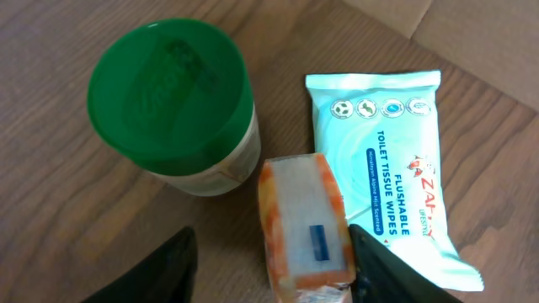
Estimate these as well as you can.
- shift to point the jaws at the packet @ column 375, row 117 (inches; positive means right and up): +2.6, +0.8
